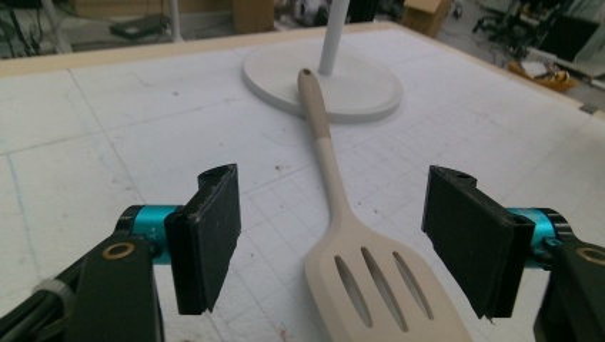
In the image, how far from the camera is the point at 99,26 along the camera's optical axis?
205.8 centimetres

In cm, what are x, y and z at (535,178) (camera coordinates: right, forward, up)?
(23.9, 31.5, -0.8)

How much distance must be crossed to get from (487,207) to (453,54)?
609 mm

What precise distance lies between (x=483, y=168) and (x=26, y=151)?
40.6 centimetres

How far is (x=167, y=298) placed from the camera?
17.4 centimetres

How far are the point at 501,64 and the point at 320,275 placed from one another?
316.5 cm

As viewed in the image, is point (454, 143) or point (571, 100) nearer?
point (454, 143)

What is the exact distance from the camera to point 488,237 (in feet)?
0.245

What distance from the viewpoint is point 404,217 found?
0.248 m

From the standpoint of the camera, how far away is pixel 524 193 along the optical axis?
0.295m

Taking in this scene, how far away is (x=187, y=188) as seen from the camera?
0.236 metres

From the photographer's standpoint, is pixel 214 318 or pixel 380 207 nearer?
pixel 214 318

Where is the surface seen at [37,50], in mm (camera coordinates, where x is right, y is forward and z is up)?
(-1390, 1613, 633)

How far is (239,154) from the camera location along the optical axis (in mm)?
275

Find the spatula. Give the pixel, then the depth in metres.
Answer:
(357, 278), 0.177 metres

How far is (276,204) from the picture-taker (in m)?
0.238

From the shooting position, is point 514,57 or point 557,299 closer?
point 557,299

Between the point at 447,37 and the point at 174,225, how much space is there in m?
3.571
